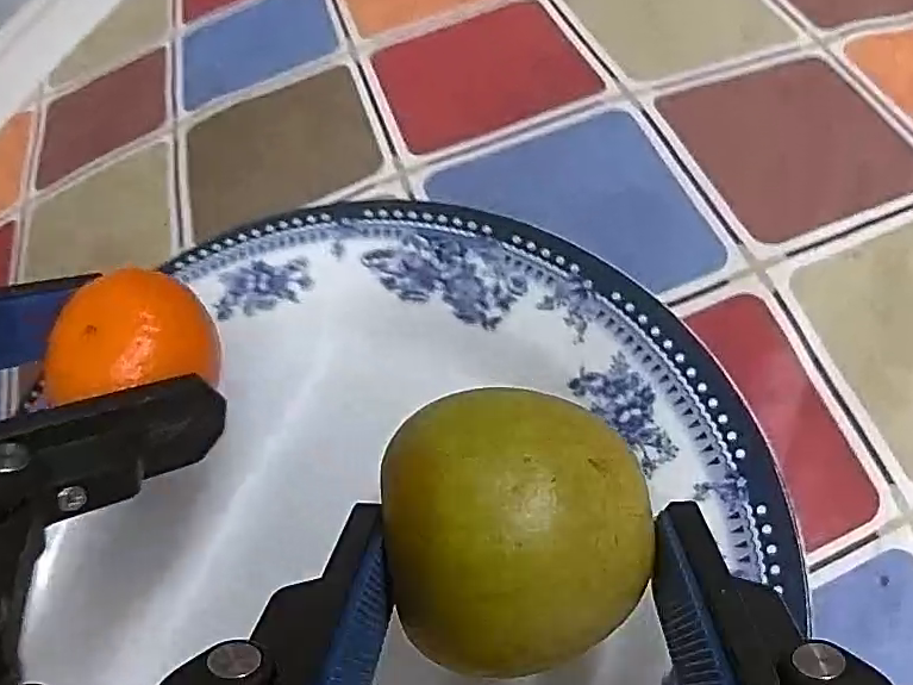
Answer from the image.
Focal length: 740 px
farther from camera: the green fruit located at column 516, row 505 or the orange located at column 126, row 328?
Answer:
the orange
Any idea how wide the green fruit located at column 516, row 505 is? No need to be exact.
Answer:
Close to 4 centimetres.
